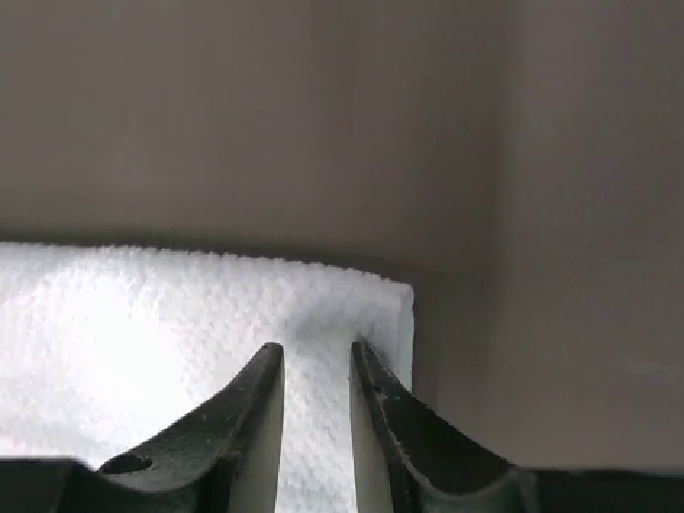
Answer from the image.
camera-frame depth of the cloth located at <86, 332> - 17.8 centimeters
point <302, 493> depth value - 16.6 centimeters
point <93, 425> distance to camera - 18.8 centimeters
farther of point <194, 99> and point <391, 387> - point <194, 99>
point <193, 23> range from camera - 15.6 centimeters
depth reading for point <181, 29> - 15.7 centimeters
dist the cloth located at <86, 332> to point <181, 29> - 9.7 centimeters
